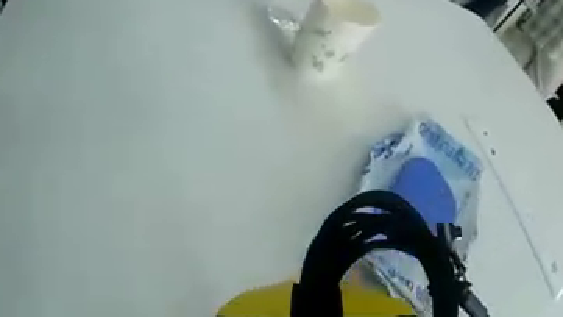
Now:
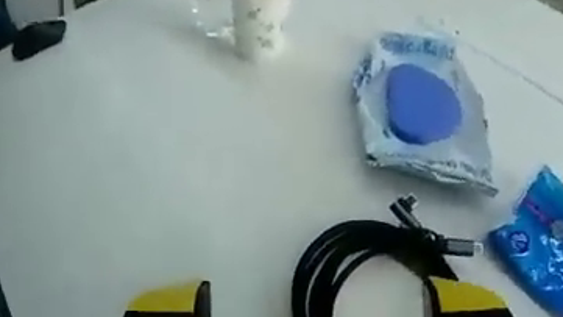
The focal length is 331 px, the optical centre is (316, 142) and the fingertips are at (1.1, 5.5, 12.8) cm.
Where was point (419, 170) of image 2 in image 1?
[378, 276]
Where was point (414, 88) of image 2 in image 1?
[421, 188]
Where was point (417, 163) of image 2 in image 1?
[379, 268]
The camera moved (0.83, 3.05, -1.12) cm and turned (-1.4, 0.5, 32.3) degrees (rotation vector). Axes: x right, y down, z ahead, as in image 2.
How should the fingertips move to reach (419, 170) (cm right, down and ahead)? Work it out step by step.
Match in image 1: (378, 276)
Lens distortion: too large to triangulate
Depth by eye ≈ 22.6 cm
Right of the camera ≈ 7.3 cm
Down from the camera ≈ 2.0 cm
Offset = (right, down, depth) − fingertips = (7.3, 2.0, 22.6) − (1.1, 5.5, 12.8) = (6.2, -3.5, 9.8) cm
Between the fingers? no
